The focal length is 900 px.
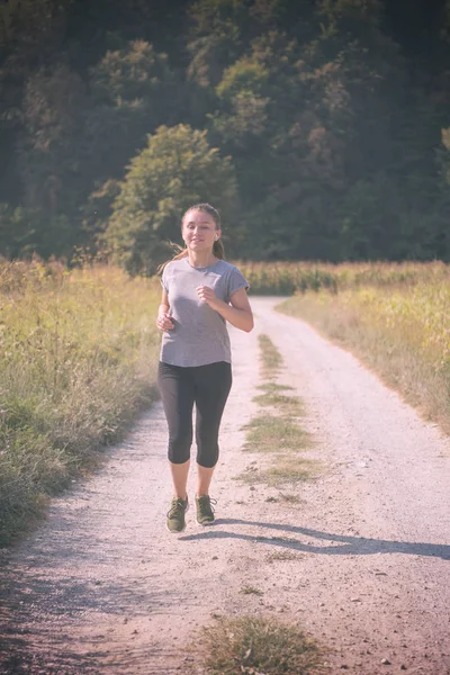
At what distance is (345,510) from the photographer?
6.22m

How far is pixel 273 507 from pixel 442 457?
2.44 meters

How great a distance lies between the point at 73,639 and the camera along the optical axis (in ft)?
12.9

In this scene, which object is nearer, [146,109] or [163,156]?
[163,156]

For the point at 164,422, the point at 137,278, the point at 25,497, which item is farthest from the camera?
the point at 137,278

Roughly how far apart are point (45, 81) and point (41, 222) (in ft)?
44.3

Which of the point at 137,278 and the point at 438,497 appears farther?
the point at 137,278

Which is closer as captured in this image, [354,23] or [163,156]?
[163,156]

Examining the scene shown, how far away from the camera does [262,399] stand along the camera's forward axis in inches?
438

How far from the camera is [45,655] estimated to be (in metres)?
3.75

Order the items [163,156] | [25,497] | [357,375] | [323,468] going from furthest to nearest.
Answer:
[163,156]
[357,375]
[323,468]
[25,497]

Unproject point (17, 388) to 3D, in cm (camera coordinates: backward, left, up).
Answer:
(-793, 182, -45)

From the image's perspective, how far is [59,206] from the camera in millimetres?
69312

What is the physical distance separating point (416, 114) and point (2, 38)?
35222 millimetres

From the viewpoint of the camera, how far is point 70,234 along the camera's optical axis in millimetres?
65062

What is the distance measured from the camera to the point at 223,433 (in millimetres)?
9234

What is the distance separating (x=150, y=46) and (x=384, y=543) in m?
72.9

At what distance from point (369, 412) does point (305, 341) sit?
9806 mm

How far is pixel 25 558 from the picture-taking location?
16.7 feet

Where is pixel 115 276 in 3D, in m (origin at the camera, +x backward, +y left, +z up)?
(-15.65, 1.90, 1.06)

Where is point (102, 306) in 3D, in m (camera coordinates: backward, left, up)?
(-13.34, 1.80, 0.46)

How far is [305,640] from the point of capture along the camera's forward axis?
384cm

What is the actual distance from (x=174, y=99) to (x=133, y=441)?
225 feet
